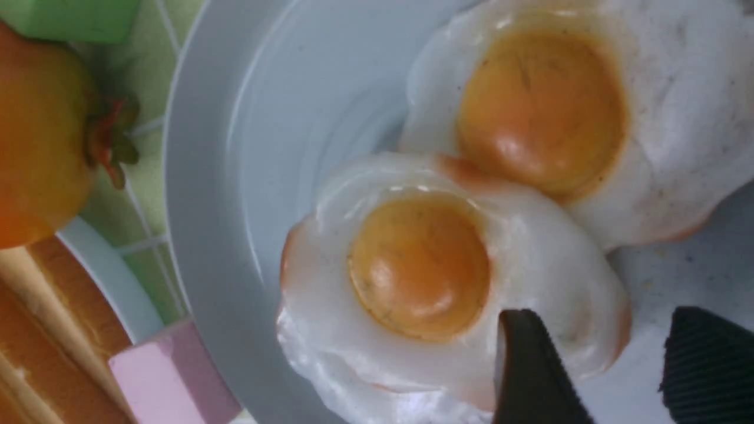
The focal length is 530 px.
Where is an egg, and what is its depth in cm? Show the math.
Position in the image: (430, 246)
Opposite edges: (281, 288), (623, 288)
Size in the image = 623 - 281 = 342 px
True size ≈ 8.8 cm
Distance = focal length * true size / size in the image = 530 * 8.8 / 342 = 13.6 cm
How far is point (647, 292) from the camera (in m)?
0.127
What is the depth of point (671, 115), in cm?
11.1
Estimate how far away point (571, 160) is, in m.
0.118
